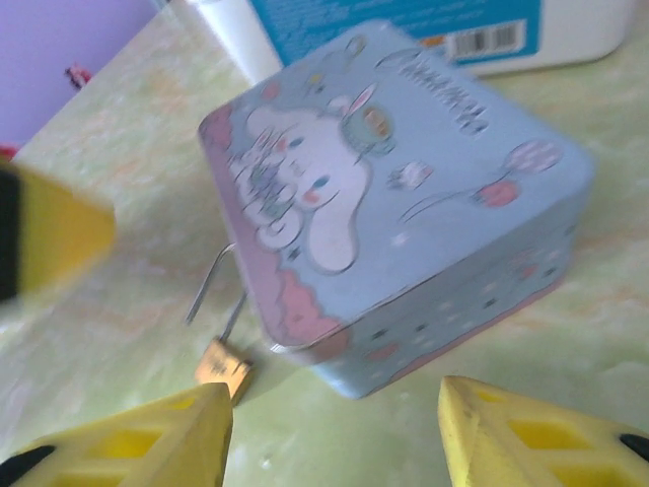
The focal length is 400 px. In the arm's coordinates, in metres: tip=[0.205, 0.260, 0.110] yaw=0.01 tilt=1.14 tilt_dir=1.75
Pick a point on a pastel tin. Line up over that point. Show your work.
Pastel tin: pixel (402, 207)
Going straight down, the gripper lands at: (417, 466)
Gap right in the picture ≈ 0.022 m (measured in the arm's xy plane; from this camera angle, the point appears left of the landing spot)
Gap up in the picture ≈ 0.075 m
Picture right, in the arm's axes = (cos(yaw), sin(yaw)) = (cos(0.01), sin(0.01)) = (1.000, 0.010)
Picture up, in the arm's axes = (-sin(yaw), cos(yaw)) = (-0.010, 1.000)
Move = gap right × picture right + gap up × picture up = 0.022 × (1.000, 0.010) + 0.075 × (-0.010, 1.000) = (0.021, 0.075) m
Goal = tip + move = (0.205, 0.260) + (0.021, 0.075) = (0.226, 0.335) m
Length of the move = √(0.021² + 0.075²) = 0.078 m
Lined up to begin with (within 0.02 m)? 0.078 ≥ 0.02, so no
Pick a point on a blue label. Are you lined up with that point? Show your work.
Blue label: pixel (477, 30)
Going straight down, the gripper lands at: (417, 466)
Gap right in the picture ≈ 0.085 m
Gap up in the picture ≈ 0.231 m
Picture right, in the arm's axes = (cos(yaw), sin(yaw)) = (cos(0.01), sin(0.01)) = (1.000, 0.010)
Picture up, in the arm's axes = (-sin(yaw), cos(yaw)) = (-0.010, 1.000)
Move = gap right × picture right + gap up × picture up = 0.085 × (1.000, 0.010) + 0.231 × (-0.010, 1.000) = (0.083, 0.232) m
Goal = tip + move = (0.205, 0.260) + (0.083, 0.232) = (0.288, 0.492) m
Length of the move = √(0.083² + 0.232²) = 0.246 m
Lined up (within 0.02 m)? 0.246 ≥ 0.02, so no
